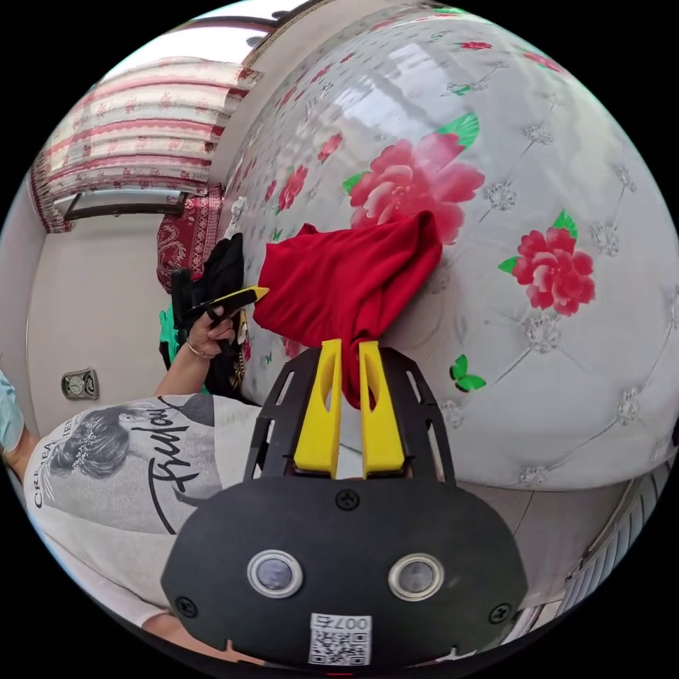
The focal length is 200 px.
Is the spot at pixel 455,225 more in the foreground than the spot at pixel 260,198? yes
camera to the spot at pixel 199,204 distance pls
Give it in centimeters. The spot at pixel 199,204 is at a depth of 172.3 cm.
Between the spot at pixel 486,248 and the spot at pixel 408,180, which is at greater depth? Between the spot at pixel 486,248 and the spot at pixel 408,180, the one lying at greater depth is the spot at pixel 408,180.
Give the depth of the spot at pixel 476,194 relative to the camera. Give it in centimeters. The spot at pixel 476,194 has a depth from the camera of 17.6 cm.
